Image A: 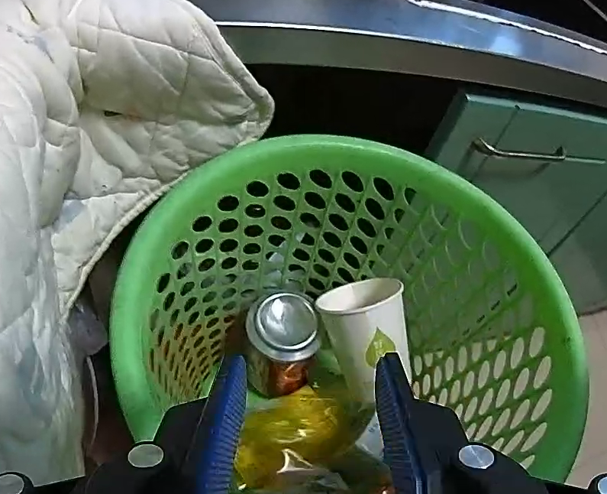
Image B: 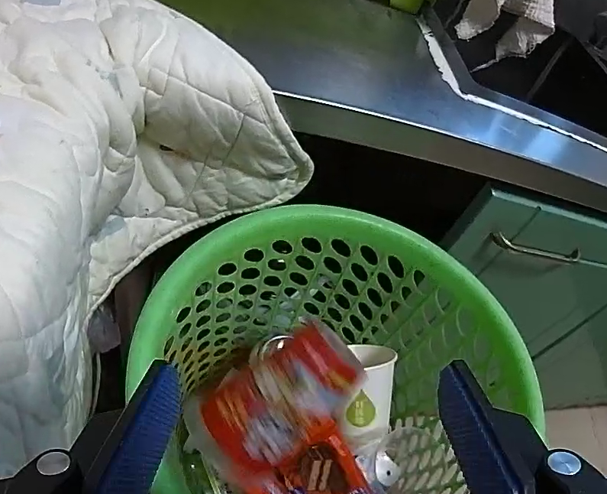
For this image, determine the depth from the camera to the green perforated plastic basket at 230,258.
approximately 31.3 centimeters

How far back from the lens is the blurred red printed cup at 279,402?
approximately 32.0 centimeters

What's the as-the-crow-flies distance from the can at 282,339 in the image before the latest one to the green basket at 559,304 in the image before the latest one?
approximately 20.5 centimeters

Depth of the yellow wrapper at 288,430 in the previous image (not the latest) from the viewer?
approximately 38.1 centimeters

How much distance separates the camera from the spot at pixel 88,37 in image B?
approximately 26.9 centimeters

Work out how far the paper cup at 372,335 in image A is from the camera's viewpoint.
approximately 33.9 centimeters

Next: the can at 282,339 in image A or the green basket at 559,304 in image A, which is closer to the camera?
the green basket

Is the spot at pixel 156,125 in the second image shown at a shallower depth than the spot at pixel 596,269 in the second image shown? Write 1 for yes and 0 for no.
1

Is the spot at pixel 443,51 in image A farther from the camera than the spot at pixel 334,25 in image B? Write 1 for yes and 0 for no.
0

